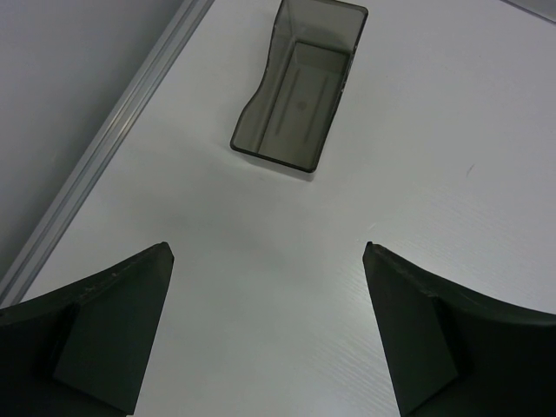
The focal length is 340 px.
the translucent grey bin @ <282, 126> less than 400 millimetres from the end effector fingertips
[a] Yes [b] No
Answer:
a
